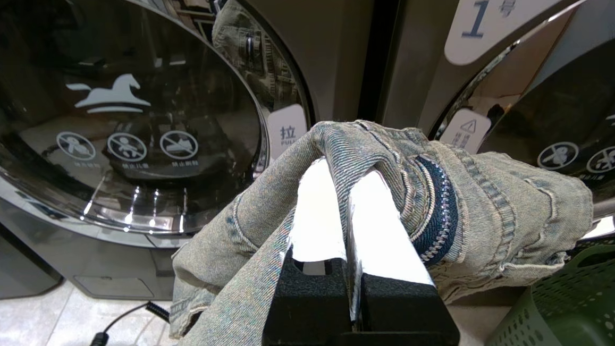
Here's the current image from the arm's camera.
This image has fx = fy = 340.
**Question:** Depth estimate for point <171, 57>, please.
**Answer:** Point <171, 57> sits about 41.8cm away.

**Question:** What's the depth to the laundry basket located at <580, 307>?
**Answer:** Approximately 86.2cm.

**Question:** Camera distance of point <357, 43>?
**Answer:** It's about 42.2cm away.

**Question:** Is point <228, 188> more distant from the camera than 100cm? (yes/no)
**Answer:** no

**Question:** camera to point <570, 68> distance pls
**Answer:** Depth: 40.0cm.

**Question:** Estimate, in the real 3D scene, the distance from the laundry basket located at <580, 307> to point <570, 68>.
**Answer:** Looks like 76.1cm.

